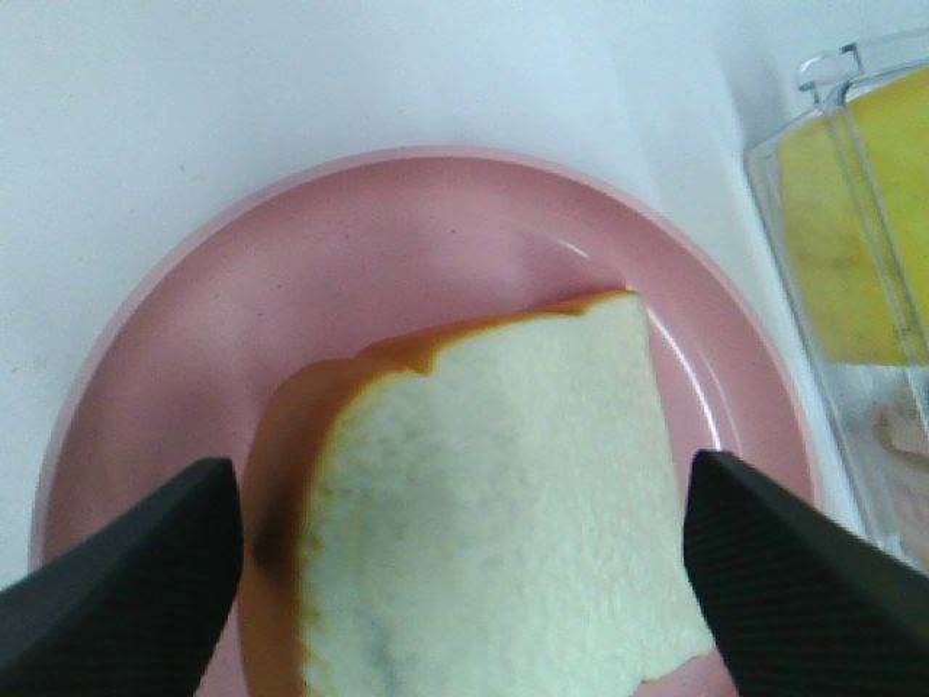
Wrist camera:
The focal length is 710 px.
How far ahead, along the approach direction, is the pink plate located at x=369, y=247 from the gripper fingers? 10.2 centimeters
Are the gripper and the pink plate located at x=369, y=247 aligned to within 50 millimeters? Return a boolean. True
